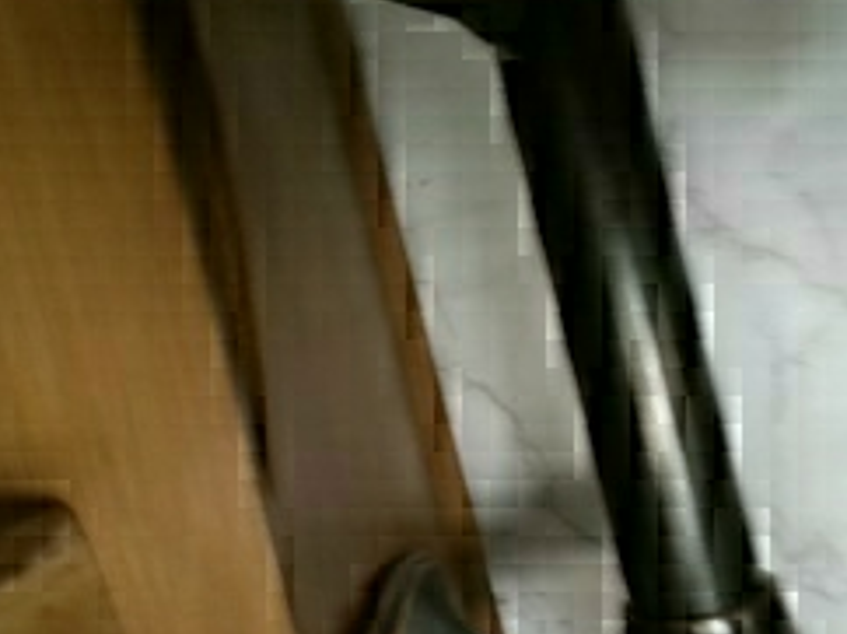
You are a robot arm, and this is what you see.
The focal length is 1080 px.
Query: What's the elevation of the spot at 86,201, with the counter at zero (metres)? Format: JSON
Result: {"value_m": 0.125}
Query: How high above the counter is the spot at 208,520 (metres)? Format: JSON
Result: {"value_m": 0.125}
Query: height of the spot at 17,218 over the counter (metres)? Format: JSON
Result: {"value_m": 0.125}
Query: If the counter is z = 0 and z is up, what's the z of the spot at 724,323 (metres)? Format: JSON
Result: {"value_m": 0.000}
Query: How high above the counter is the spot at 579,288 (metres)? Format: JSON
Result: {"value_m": 0.080}
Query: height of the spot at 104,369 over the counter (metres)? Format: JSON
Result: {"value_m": 0.125}
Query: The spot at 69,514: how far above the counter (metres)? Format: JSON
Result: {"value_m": 0.126}
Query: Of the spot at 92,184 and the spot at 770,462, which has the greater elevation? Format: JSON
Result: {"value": "spot at 92,184"}
